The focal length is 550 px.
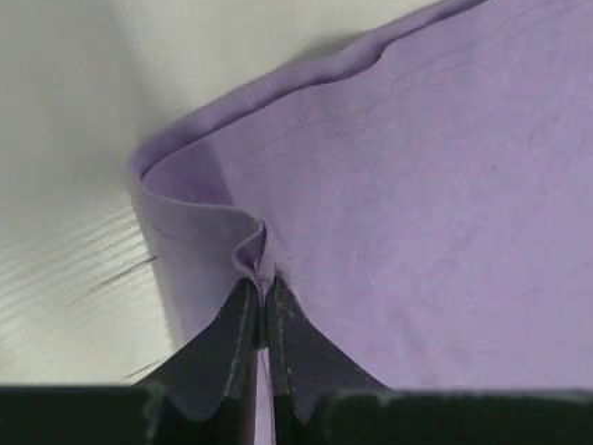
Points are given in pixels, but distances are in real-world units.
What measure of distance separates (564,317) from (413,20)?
19.3cm

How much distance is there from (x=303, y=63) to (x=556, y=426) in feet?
0.544

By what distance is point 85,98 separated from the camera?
159mm

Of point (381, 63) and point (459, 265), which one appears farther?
point (459, 265)

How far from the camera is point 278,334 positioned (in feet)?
0.332

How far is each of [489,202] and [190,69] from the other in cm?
14.6

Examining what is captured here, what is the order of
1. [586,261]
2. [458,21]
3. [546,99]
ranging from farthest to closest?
[586,261] → [546,99] → [458,21]

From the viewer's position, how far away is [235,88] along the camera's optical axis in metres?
0.178

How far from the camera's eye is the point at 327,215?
0.211 metres

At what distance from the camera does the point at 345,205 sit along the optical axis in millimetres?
213

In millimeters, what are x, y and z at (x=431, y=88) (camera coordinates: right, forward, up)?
(51, 211, 51)

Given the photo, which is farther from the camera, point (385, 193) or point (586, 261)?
point (586, 261)

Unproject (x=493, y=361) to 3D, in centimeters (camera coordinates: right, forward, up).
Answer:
(10.2, 28.9, -7.3)

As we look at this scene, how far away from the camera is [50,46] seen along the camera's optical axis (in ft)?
0.491

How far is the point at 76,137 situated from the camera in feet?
0.529

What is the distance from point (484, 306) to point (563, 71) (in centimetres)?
11.2

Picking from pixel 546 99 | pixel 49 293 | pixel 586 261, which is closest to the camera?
pixel 49 293

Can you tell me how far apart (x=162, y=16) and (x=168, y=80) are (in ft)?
0.061

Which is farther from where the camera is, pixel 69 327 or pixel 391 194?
pixel 391 194

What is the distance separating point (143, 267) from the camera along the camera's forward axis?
186 mm

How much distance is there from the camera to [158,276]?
18.9 cm

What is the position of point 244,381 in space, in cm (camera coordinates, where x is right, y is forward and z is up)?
(-0.8, 7.9, -2.3)
